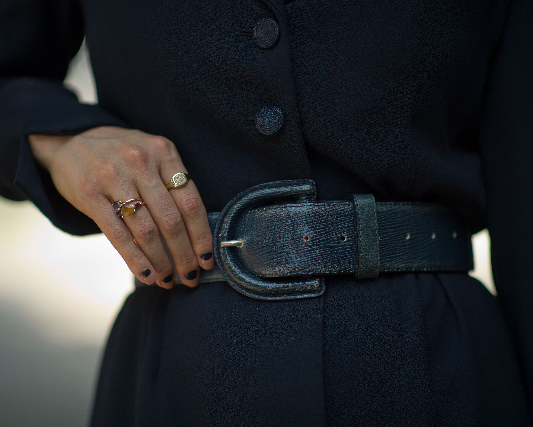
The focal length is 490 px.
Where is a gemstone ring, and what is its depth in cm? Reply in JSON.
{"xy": [127, 207], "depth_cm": 33.4}
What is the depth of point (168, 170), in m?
0.345
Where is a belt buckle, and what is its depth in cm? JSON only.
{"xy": [233, 243], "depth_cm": 33.5}
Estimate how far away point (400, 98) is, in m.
0.342
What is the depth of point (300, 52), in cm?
33.9
